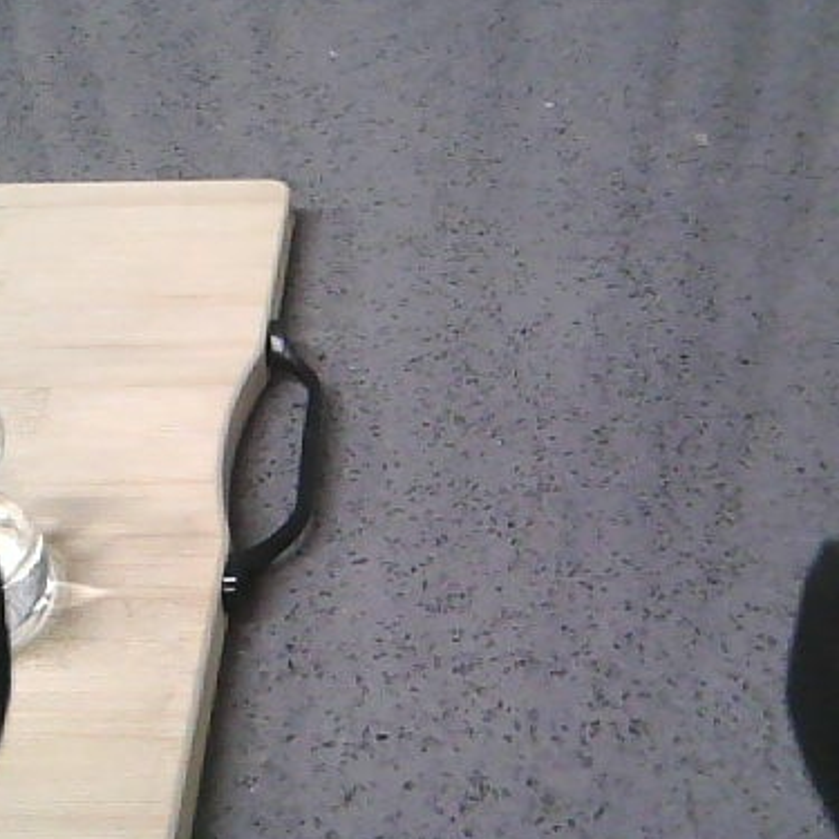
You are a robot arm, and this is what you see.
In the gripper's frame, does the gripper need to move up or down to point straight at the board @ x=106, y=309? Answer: down
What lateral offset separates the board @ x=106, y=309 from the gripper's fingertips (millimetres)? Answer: left by 108
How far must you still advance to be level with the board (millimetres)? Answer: 271
